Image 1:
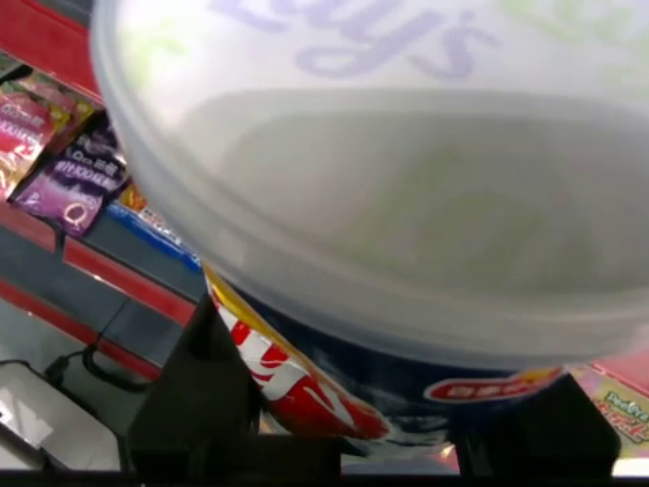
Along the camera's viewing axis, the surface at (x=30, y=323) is 95.8 centimeters out.
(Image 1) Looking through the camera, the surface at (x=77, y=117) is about 67.0 centimeters away.
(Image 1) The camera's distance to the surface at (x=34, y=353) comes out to 94.2 centimeters.
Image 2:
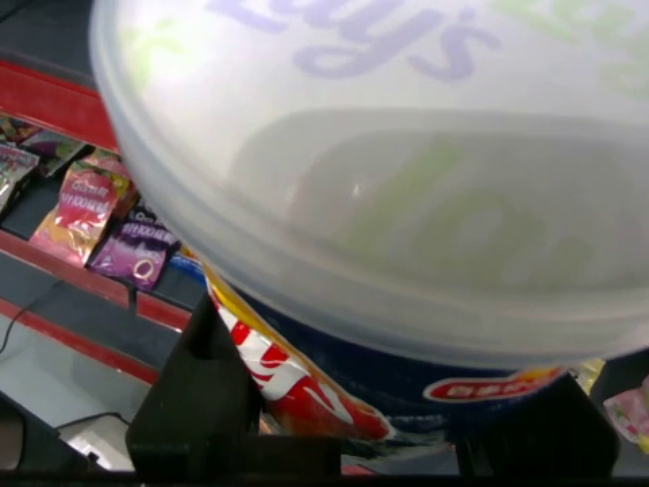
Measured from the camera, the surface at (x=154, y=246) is 68.4 centimeters away.
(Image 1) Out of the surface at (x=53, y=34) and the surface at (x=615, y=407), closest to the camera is the surface at (x=53, y=34).
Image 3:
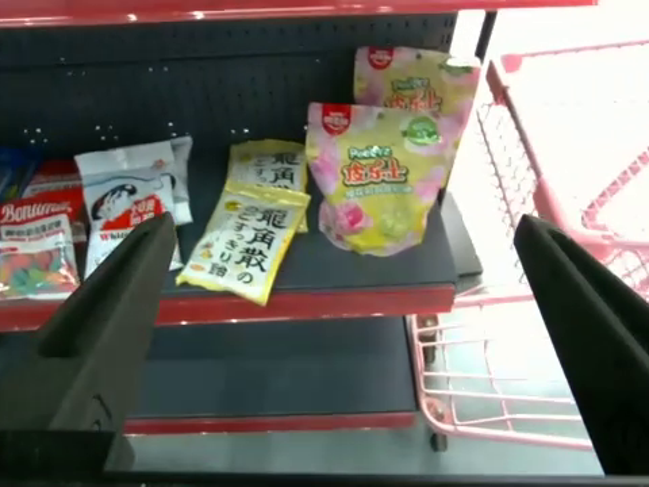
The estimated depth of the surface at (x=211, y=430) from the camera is 88.0 centimeters.
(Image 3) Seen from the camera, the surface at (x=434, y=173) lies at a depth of 53.2 centimeters.
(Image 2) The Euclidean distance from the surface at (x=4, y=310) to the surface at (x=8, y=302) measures 2.9 centimeters.
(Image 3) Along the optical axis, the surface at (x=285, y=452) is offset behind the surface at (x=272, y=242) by 30.9 centimeters.
